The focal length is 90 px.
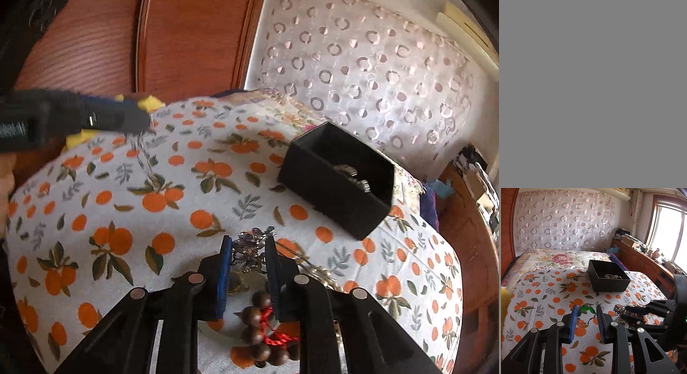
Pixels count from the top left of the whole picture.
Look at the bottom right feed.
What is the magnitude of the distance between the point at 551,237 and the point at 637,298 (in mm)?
1987

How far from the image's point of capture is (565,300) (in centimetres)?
23.3

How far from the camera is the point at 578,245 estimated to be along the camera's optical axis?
1979mm

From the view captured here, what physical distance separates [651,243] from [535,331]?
2327 millimetres

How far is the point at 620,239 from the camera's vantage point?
1.963 metres

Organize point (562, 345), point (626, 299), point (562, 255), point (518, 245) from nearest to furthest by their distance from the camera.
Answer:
point (562, 345) → point (626, 299) → point (562, 255) → point (518, 245)

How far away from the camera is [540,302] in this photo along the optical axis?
0.669ft

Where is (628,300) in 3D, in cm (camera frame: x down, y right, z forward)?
(6.6, 12.2, 29.1)

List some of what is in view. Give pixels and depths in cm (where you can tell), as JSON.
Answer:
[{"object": "green-stone bracelet", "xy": [586, 309]}, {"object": "cluttered wooden cabinet", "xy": [637, 255], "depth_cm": 148.9}, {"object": "floral quilt", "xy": [559, 259], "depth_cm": 100.2}, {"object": "black box", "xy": [608, 277]}]

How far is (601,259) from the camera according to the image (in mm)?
1280

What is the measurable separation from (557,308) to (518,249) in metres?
2.177

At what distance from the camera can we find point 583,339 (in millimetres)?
158

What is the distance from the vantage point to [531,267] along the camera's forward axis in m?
0.718

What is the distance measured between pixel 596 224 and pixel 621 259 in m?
0.997

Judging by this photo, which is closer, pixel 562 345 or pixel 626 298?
pixel 562 345

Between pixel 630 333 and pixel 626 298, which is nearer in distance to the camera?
pixel 630 333

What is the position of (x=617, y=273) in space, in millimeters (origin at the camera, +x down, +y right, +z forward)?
(-31, 101, 364)

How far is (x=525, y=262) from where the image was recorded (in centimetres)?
73.1
